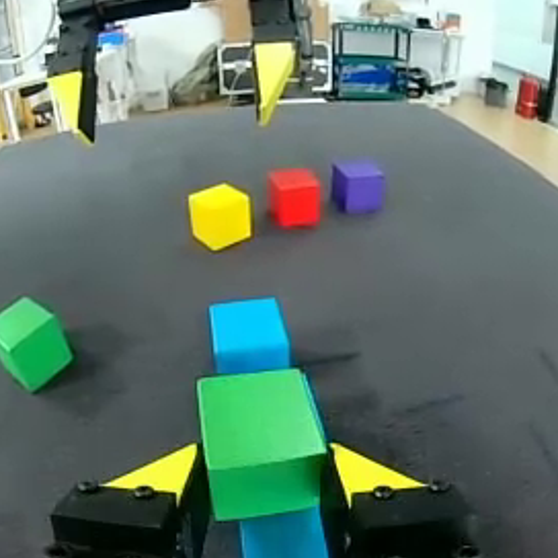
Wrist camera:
Checking the small matte green cube at (261, 437) against the yellow cube at (220, 216), the farther from the camera turns out to be the yellow cube.
In reality, the yellow cube at (220, 216) is 4 cm wide.
From the yellow cube at (220, 216) to the small matte green cube at (261, 437) it is 20 cm.
